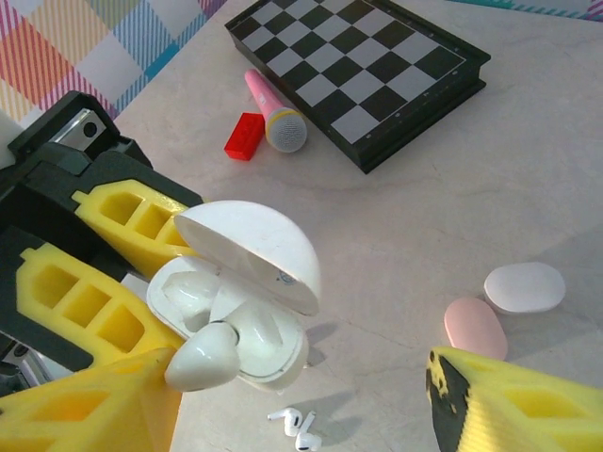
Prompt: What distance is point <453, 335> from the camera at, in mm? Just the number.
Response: 306

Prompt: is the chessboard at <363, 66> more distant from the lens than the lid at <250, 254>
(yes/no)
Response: yes

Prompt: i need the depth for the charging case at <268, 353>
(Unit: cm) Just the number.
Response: 9.1

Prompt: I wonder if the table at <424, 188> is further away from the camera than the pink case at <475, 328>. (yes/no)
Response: yes

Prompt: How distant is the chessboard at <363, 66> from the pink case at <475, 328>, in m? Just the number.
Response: 0.323

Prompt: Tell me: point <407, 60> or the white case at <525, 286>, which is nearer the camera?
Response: white case at <525, 286>

